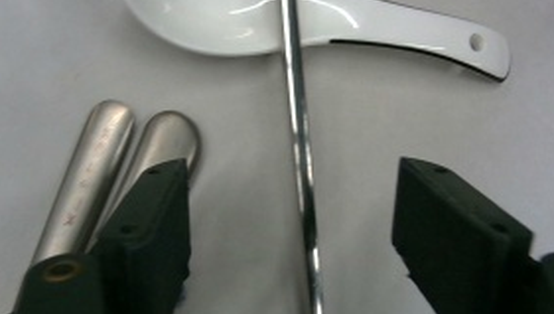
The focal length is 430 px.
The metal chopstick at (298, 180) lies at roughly 13.6cm from the camera.
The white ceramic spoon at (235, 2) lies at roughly 13.4cm from the camera.
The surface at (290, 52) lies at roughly 13.6cm from the camera.
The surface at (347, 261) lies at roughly 13.5cm from the camera.
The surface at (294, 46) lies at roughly 13.5cm from the camera.
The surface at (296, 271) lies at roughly 13.1cm from the camera.
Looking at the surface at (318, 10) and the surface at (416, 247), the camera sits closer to the surface at (416, 247).
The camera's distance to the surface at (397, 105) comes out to 14.7cm.
